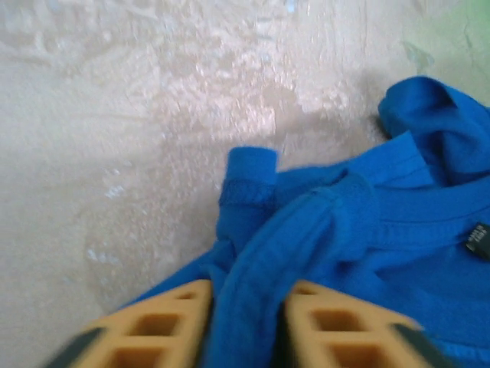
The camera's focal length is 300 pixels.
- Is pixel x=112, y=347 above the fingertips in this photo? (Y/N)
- N
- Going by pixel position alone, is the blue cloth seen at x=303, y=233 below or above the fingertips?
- above
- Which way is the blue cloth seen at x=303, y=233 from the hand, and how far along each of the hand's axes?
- 0.015 metres right / 0.026 metres up / 0.006 metres back
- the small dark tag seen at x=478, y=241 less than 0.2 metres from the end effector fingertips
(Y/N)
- Y
